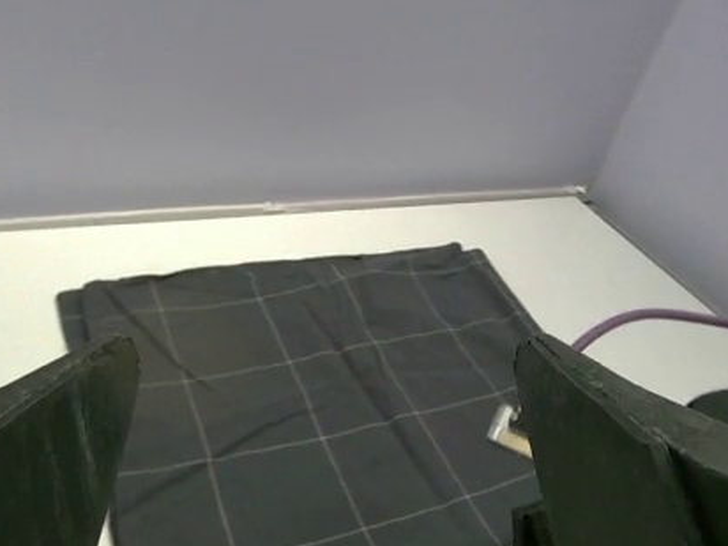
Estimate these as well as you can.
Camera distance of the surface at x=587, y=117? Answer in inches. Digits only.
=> 40.5
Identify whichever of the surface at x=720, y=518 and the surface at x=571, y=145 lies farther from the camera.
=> surface at x=571, y=145
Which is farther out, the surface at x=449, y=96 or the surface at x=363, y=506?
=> surface at x=449, y=96
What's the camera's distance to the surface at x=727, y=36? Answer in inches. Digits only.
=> 35.5
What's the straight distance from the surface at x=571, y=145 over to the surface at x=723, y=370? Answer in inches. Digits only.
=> 16.1
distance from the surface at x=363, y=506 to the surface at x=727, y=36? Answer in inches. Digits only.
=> 30.5
